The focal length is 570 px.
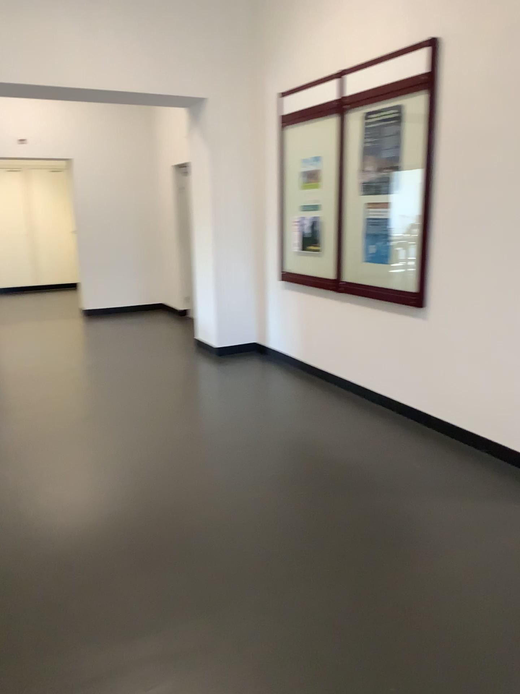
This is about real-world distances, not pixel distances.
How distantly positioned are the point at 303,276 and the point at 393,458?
2004 millimetres

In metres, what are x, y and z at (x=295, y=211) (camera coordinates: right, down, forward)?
(0.29, -1.13, 4.89)

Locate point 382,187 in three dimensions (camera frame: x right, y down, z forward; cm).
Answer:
(82, -108, 392)

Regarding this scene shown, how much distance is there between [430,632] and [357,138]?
10.6 feet

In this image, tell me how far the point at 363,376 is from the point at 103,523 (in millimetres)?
2350

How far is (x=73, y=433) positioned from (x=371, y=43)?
3.29 meters

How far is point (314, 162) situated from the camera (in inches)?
180

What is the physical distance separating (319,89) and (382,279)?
5.18 feet

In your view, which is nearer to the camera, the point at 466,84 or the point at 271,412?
the point at 466,84

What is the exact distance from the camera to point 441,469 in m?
3.23

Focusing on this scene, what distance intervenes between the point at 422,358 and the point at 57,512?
2.41 m

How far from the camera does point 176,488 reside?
3.05 m

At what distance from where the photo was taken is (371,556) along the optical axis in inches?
95.8

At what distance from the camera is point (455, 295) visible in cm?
347

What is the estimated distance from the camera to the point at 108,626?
6.74ft

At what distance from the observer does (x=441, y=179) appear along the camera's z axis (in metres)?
3.46

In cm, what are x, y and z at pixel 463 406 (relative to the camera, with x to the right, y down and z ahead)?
(124, 38, 352)

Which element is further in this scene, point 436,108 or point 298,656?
point 436,108

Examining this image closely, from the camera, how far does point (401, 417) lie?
4.03 m

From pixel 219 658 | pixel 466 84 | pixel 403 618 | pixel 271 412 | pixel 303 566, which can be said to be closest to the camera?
pixel 219 658

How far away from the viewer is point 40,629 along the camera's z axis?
2.05 metres

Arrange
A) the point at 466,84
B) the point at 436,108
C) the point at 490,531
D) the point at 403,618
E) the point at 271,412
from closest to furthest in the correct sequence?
the point at 403,618 → the point at 490,531 → the point at 466,84 → the point at 436,108 → the point at 271,412

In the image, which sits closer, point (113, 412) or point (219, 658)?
point (219, 658)
